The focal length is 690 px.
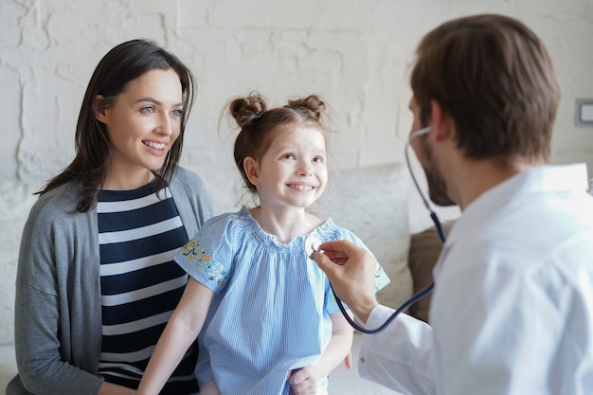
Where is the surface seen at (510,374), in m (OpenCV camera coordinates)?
(0.25, 0.21, 0.81)

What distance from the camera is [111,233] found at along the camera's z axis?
1.53 m

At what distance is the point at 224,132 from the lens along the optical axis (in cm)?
243

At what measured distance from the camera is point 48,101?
2.25 meters

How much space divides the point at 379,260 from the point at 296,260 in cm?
87

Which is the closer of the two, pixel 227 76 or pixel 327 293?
pixel 327 293

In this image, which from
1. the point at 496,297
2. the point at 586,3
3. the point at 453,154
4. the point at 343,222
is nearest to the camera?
the point at 496,297

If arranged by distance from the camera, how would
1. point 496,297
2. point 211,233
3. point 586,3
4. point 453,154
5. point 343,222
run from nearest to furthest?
point 496,297 < point 453,154 < point 211,233 < point 343,222 < point 586,3

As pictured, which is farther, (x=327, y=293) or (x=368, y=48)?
(x=368, y=48)

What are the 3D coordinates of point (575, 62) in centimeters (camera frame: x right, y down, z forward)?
(111, -53, 273)

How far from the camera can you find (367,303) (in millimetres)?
1251

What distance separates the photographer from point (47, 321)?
1479 mm

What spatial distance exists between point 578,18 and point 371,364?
6.60 feet

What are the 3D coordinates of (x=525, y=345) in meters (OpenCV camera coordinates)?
(0.27, 0.17, 0.81)

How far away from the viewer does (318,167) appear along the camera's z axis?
1431 millimetres

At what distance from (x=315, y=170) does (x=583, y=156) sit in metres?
1.76

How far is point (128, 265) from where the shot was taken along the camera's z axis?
5.05 feet

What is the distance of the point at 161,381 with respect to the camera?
137 cm

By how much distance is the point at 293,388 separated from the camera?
1.39 metres

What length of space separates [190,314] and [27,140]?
1158 mm

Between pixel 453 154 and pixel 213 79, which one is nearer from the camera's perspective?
pixel 453 154

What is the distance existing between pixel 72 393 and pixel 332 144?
4.46 feet

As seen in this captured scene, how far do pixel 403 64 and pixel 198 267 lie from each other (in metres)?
1.46
